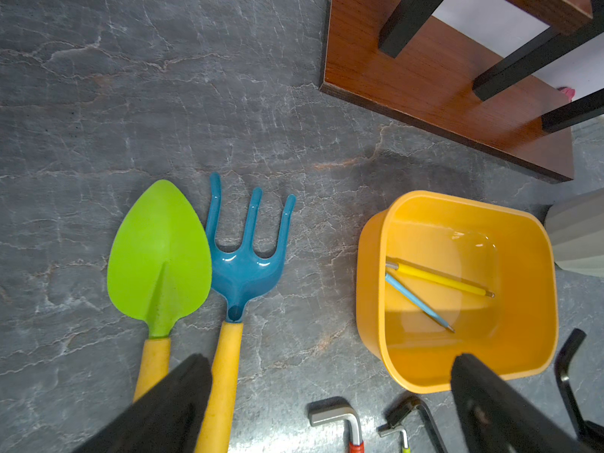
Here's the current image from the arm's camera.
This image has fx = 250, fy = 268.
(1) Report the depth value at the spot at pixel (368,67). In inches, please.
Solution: 11.1in
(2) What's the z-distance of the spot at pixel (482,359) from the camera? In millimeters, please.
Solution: 268mm
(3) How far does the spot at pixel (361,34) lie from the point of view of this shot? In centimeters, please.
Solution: 28.4cm
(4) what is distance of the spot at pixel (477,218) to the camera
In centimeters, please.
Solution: 27.4cm
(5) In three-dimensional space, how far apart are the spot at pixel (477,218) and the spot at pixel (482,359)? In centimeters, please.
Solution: 15.0cm
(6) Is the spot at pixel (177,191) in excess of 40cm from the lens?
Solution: nope
